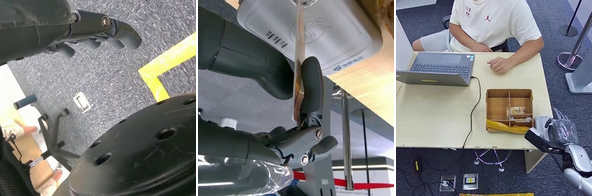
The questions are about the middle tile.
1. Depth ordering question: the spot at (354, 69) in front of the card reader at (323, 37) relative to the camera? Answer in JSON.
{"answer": false}
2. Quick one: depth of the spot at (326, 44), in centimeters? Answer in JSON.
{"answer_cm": 17}
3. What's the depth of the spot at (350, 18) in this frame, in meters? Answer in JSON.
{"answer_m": 0.14}
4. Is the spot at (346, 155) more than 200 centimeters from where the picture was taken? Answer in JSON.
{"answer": false}
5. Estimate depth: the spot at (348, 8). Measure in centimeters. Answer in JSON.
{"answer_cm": 14}
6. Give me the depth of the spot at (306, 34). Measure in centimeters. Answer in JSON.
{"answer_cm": 16}
